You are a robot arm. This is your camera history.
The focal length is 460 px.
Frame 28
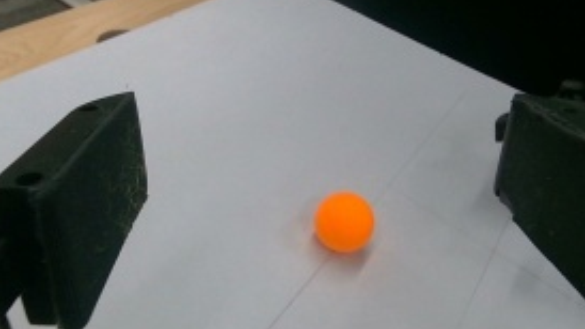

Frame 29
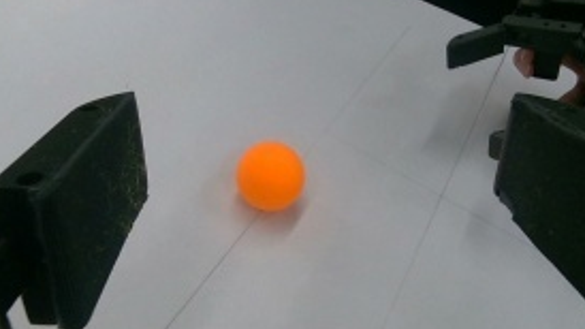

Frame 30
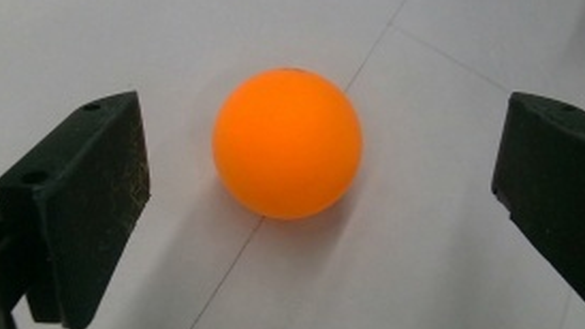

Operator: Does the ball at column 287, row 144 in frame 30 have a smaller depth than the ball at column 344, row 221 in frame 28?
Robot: Yes.
